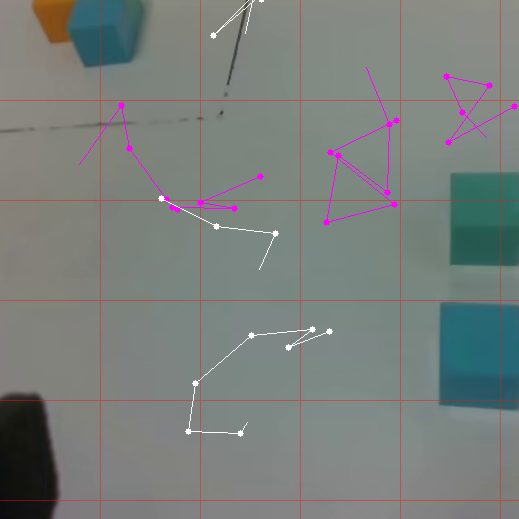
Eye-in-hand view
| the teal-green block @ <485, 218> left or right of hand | right |
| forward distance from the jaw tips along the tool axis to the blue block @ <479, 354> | 206 mm |
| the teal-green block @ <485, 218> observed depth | 413 mm |
